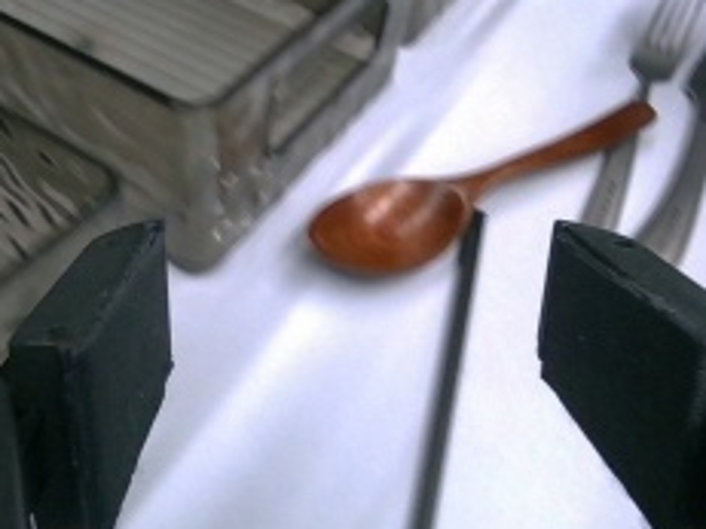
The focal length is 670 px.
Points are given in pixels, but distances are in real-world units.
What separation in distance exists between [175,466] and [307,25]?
0.138 meters

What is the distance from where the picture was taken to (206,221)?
0.213 metres

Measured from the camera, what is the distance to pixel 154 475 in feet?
0.628

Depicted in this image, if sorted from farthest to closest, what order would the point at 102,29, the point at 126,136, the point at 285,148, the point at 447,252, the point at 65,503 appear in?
the point at 102,29 > the point at 447,252 > the point at 285,148 > the point at 126,136 > the point at 65,503

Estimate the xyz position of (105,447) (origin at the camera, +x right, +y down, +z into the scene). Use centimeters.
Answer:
(-2.8, 2.1, 7.3)

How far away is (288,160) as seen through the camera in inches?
9.70

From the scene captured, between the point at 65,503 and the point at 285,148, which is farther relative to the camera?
the point at 285,148

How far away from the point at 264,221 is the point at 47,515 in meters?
0.187

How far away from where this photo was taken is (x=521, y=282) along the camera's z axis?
254 millimetres

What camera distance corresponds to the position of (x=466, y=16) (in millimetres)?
363

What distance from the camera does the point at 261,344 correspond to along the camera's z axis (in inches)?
8.75

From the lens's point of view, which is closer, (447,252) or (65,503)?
(65,503)

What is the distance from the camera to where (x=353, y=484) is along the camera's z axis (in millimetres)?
199

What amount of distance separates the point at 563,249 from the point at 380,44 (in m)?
0.202

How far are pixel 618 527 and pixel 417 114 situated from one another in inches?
7.26

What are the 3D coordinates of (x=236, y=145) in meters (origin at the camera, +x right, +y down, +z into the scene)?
(-0.036, -0.036, 0.199)

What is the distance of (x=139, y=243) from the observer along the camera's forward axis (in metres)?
0.091

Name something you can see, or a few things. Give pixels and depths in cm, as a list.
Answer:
- spoon (447,203): 25.1 cm
- chopstick (444,395): 22.0 cm
